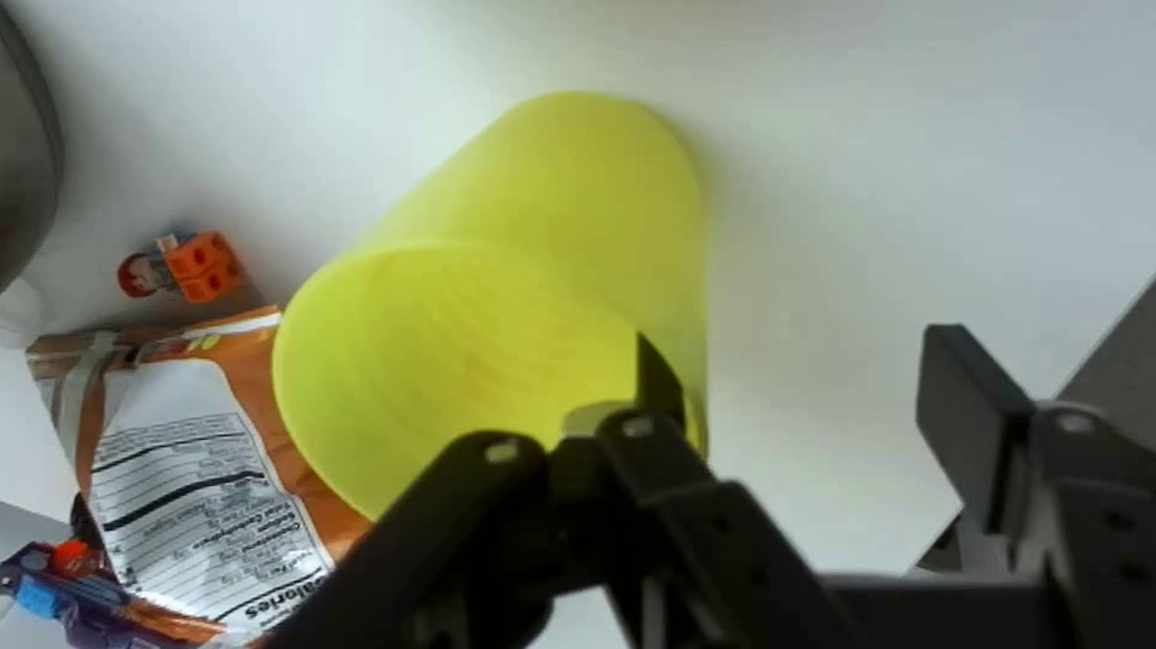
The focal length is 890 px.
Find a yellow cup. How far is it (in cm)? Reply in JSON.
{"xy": [466, 328], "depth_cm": 20.3}
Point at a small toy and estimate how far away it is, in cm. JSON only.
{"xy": [185, 264], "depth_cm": 24.4}
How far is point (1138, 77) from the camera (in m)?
0.179
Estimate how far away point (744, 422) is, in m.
0.253
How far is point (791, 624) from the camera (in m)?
0.079
